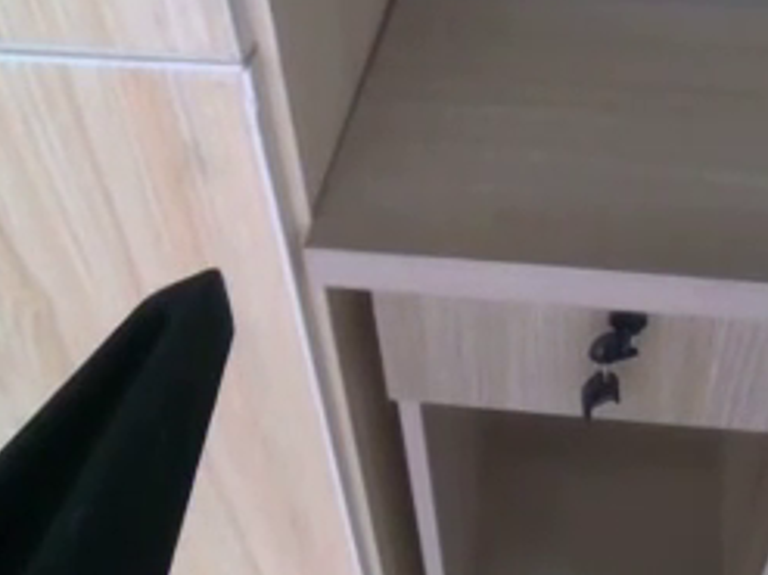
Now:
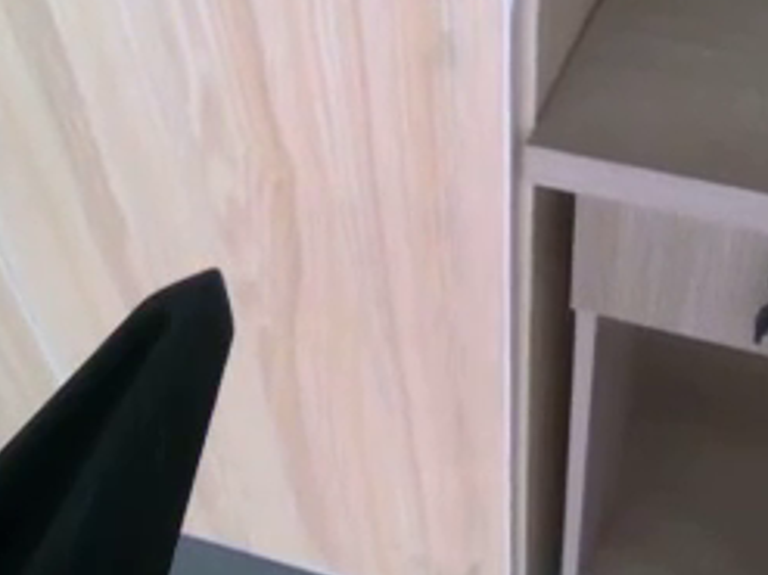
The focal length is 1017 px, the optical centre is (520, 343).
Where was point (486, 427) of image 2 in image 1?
[325, 527]
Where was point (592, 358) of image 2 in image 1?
[424, 445]
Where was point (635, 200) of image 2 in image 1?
[435, 290]
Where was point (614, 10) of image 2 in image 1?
[386, 74]
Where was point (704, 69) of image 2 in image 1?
[489, 130]
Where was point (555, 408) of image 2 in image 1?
[398, 488]
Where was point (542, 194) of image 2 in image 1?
[335, 294]
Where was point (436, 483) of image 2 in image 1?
out of view
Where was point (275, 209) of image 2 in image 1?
[40, 344]
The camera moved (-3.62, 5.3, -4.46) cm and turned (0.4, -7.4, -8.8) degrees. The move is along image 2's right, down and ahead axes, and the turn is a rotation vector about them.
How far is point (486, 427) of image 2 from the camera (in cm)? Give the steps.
Same point in image 1: (325, 527)
Lens distortion: small
Corrected for the turn = (325, 527) rotated by (-0.4, 7.4, 8.8) degrees = (432, 509)
Shift in y = 509 − 427 = 82 px
Pixels from centre = 509 − 343 = 166 px
Depth = (focal length × move down − pixels from centre × move ahead) / shift = (1017 × 5.3 − 166 × (-4.46)) / 82 = (5390.1 − (-740.36)) / 82 = 6130.46 / 82 = 74.8 cm
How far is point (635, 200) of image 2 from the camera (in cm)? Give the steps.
Same point in image 1: (435, 290)
Lens distortion: small
Corrected for the turn = (435, 290) rotated by (-0.4, 7.4, 8.8) degrees = (575, 295)
Shift in y = 295 − 200 = 95 px
Pixels from centre = 295 − 343 = -48 px
Depth = (focal length × move down − pixels from centre × move ahead) / shift = (1017 × 5.3 − (-48) × (-4.46)) / 95 = (5390.1 − 214.08) / 95 = 5176.02 / 95 = 54.5 cm
